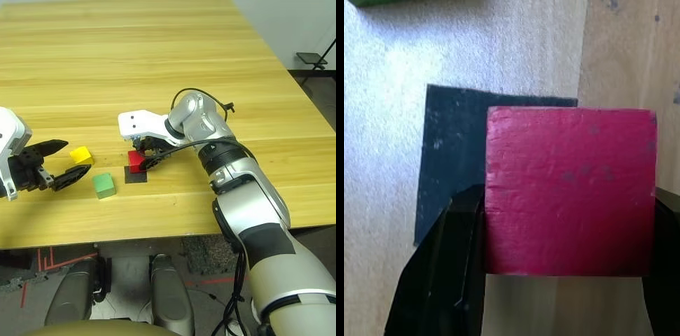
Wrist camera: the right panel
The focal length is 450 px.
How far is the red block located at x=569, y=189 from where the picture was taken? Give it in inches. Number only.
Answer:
4
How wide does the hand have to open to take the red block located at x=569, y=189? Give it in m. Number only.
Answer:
0.04
